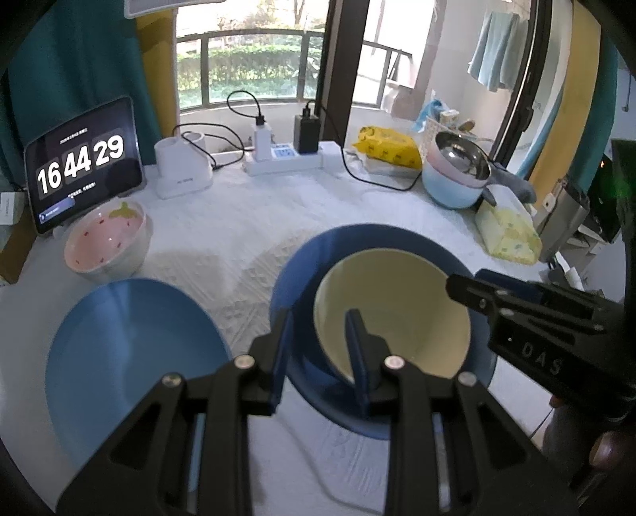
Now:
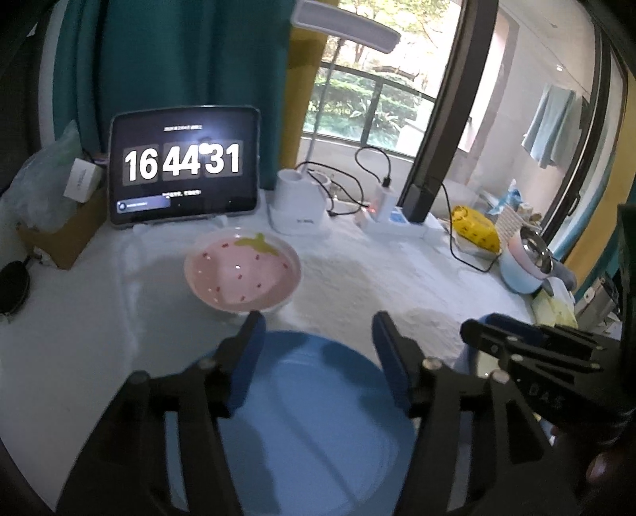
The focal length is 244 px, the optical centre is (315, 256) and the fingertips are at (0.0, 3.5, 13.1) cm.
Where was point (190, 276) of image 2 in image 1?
[71, 254]
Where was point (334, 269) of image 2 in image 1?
[205, 217]
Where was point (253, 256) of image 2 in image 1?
[125, 224]
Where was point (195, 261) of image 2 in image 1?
[77, 241]
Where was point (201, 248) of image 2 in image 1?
[82, 229]
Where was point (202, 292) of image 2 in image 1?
[79, 265]
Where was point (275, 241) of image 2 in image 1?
[133, 205]
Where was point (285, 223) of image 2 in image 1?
[166, 187]
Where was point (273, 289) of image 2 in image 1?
[129, 245]
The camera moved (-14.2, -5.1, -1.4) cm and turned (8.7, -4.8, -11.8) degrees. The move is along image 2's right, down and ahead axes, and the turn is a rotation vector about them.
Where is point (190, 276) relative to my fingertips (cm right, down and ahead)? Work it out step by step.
Same point in image 1: (71, 254)
Lens distortion: too large to triangulate
Estimated depth ≈ 20.7 cm
Right of the camera ≈ -11.7 cm
Down from the camera ≈ 1.9 cm
From the fingertips = (right, down, depth) - fingertips = (-11.7, 1.9, 20.7) - (0.0, 3.5, 13.1) = (-11.7, -1.6, 7.6) cm
Would closing now pinch that exact spot? no
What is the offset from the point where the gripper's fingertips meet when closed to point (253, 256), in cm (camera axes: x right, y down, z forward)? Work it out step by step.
Same point in image 1: (125, 224)
Lens distortion: too large to triangulate
Estimated depth ≈ 28.3 cm
Right of the camera ≈ -7.4 cm
Down from the camera ≈ 0.0 cm
From the fingertips = (right, down, depth) - fingertips = (-7.4, 0.0, 28.3) - (0.0, 3.5, 13.1) = (-7.4, -3.5, 15.2) cm
Would closing now pinch that exact spot? no
